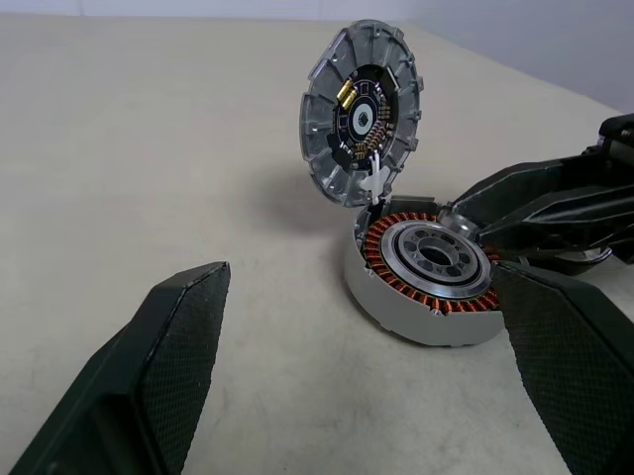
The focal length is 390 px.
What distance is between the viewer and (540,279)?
80 mm

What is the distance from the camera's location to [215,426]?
0.10 m

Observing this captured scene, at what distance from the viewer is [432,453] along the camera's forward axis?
10.9 cm

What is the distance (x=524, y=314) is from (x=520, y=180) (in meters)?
0.11

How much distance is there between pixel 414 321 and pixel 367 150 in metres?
0.07

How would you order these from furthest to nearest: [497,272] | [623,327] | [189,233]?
1. [189,233]
2. [497,272]
3. [623,327]

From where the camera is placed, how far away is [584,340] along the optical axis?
0.214 feet

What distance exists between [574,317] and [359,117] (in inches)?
4.19

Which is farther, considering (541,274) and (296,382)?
(296,382)

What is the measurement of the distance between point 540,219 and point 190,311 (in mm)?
131

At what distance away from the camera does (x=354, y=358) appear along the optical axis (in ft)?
0.43

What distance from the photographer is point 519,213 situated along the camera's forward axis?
0.15m

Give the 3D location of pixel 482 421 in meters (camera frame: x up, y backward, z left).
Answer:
(-0.055, -0.118, -0.052)

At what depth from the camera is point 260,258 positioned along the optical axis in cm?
16.3

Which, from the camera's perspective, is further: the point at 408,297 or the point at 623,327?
the point at 408,297

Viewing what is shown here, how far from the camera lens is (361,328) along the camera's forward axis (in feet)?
0.47

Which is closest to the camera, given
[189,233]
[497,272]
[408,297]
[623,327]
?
[623,327]

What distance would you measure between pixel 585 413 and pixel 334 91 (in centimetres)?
11.6

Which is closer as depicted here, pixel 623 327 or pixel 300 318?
pixel 623 327

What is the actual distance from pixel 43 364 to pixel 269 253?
0.286 ft

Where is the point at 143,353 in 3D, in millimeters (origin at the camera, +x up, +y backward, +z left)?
(-17, -59, 27)

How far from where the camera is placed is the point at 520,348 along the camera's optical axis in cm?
8.6

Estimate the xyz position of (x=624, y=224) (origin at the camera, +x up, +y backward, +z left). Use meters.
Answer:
(0.008, -0.142, -0.116)
